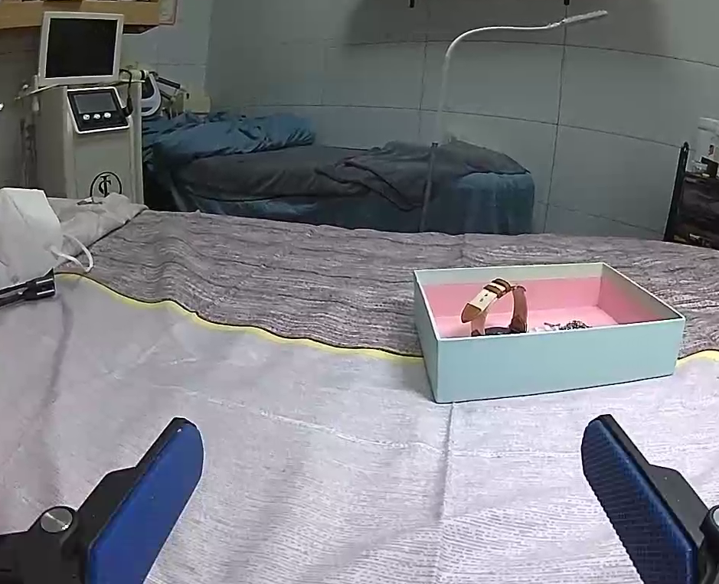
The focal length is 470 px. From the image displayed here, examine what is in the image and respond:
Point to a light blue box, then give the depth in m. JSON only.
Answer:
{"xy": [551, 359], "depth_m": 0.302}

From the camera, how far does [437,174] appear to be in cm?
113.3

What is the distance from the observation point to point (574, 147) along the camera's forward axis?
1465 mm

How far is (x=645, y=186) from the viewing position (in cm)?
133.4

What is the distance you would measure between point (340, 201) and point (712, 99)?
1.229m

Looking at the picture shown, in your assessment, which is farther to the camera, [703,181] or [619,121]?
[619,121]

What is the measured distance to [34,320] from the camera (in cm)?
37.9

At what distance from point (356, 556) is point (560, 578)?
9.2 cm

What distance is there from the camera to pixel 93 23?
4.445 feet

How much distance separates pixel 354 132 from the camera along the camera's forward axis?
210.6cm

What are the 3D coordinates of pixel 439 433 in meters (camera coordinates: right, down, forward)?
(0.048, 0.087, 0.278)

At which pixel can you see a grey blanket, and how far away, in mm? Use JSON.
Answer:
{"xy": [315, 279], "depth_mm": 536}

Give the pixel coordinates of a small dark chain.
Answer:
(570, 326)

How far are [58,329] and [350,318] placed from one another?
281mm

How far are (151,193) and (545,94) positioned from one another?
1628 millimetres

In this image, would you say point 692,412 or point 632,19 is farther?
point 632,19

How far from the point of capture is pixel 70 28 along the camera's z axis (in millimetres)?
1282

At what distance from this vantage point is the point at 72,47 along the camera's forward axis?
131.8 centimetres

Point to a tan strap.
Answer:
(495, 306)

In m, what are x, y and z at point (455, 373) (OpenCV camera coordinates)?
(0.064, 0.054, 0.305)
